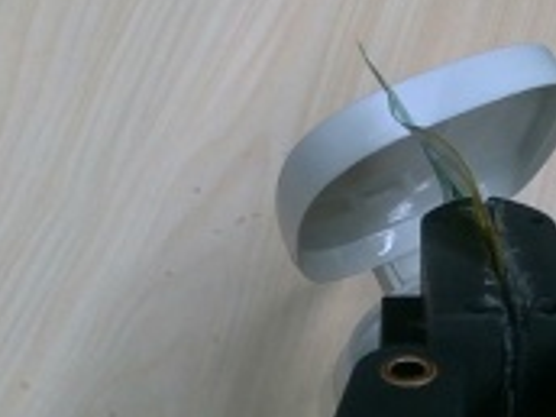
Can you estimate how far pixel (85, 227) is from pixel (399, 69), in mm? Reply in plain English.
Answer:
The direct distance between pixel (399, 69) and pixel (85, 227) works out to 163 mm.
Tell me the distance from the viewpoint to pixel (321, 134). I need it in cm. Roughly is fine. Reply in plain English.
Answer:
Along the camera's viewing axis, pixel (321, 134) is 14 cm out.
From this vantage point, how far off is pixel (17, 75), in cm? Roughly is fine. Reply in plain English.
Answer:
Pixel (17, 75) sits 35 cm from the camera.
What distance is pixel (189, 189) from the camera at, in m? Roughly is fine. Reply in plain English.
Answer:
The distance between the lens and pixel (189, 189) is 0.33 m.
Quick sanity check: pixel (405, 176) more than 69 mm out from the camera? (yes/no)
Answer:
Yes
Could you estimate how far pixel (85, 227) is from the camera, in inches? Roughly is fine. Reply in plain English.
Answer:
The camera is separated from pixel (85, 227) by 13 in.
